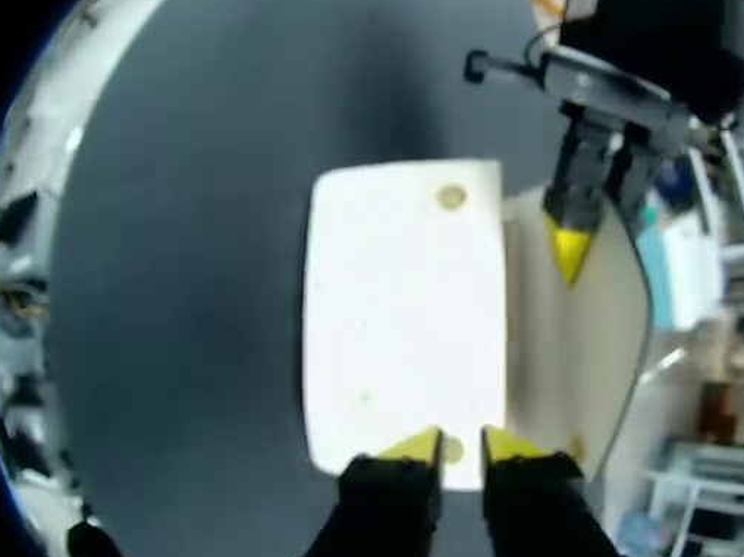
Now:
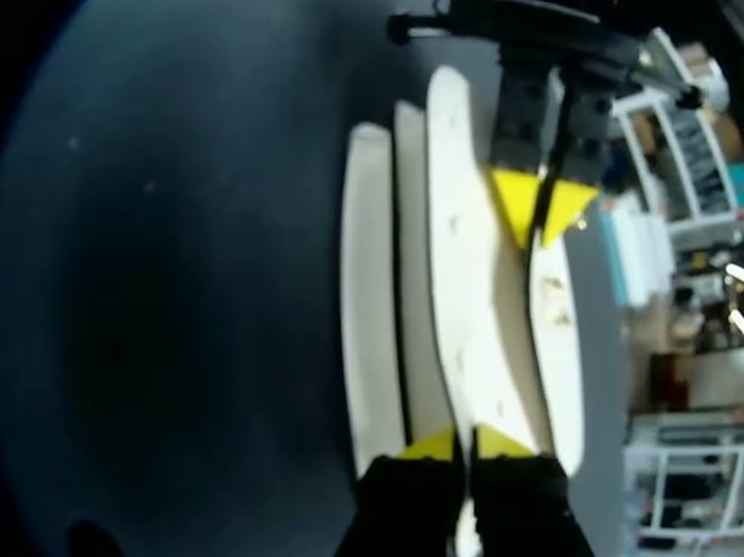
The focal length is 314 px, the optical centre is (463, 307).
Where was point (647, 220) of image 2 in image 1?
[700, 242]
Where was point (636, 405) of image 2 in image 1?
[680, 432]
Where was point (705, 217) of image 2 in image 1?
out of view
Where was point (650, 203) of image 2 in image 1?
[711, 224]
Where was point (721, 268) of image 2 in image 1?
out of view
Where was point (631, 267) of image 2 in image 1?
[680, 289]
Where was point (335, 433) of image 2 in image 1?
[292, 371]
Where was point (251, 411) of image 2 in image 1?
[249, 349]
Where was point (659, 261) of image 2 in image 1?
[708, 286]
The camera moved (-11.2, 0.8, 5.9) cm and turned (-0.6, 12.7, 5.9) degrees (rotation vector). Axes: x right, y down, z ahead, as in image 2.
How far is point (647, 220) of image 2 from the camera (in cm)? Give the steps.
In image 1: (700, 242)
Lens distortion: too large to triangulate
Estimated depth ≈ 139.5 cm
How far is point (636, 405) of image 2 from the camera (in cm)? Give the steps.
In image 1: (680, 432)
Lens distortion: too large to triangulate
Estimated depth ≈ 331.9 cm
